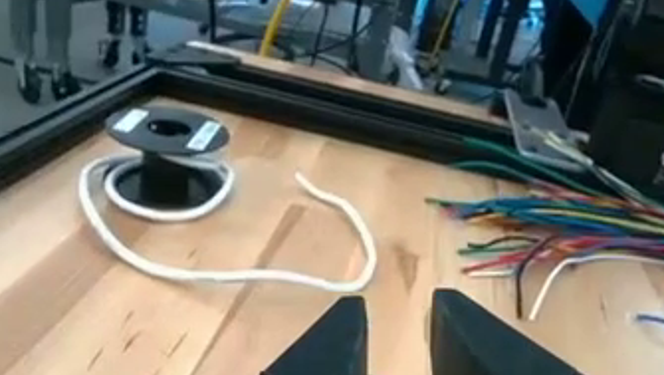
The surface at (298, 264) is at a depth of 32.3 cm.
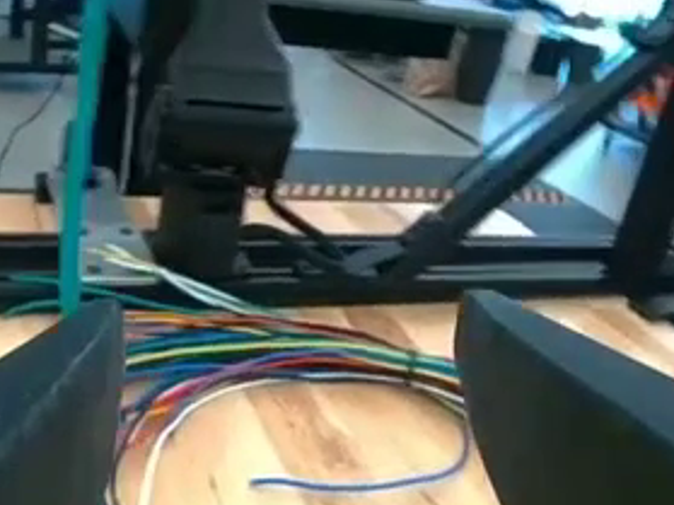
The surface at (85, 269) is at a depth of 46.2 cm.
